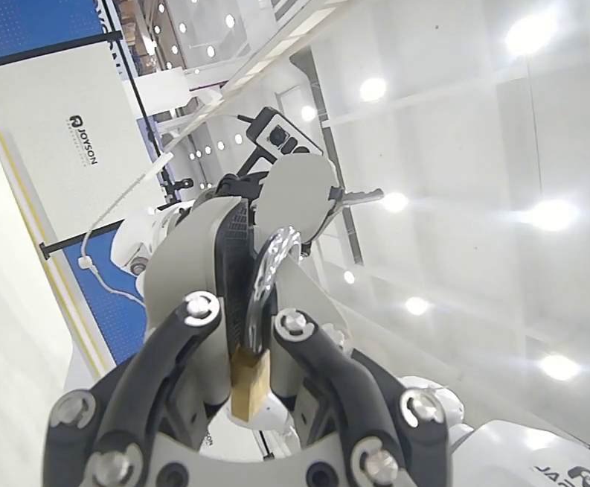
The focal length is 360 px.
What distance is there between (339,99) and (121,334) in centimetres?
809.1

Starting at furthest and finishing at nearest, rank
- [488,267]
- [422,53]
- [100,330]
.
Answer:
1. [488,267]
2. [422,53]
3. [100,330]

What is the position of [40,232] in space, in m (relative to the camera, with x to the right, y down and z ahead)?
(-2.141, -0.087, 2.744)

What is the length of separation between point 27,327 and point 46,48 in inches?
117.42

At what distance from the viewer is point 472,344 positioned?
31.029ft

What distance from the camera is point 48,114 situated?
2.53 metres

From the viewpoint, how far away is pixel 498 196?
7.46 metres

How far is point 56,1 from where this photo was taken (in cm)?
236.6

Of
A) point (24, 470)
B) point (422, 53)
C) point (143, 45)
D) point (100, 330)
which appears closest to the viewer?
point (24, 470)

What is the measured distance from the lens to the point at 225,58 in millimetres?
10331

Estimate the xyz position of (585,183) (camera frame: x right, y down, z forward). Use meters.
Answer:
(4.959, -1.017, 6.289)

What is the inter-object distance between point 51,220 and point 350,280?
9.79 metres

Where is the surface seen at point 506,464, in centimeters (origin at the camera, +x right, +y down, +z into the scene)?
(24.5, 25.6, 42.6)

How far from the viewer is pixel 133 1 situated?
9.75 m

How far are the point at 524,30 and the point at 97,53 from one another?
661.7cm

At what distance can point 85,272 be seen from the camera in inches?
117.15

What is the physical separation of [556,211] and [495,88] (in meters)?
2.52

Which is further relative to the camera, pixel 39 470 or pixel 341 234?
pixel 341 234

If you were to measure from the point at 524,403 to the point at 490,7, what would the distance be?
8.77m

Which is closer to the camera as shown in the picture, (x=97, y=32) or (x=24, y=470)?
(x=24, y=470)

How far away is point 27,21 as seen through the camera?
2.32 m

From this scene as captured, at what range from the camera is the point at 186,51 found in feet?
35.16

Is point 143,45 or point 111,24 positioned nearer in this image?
point 111,24
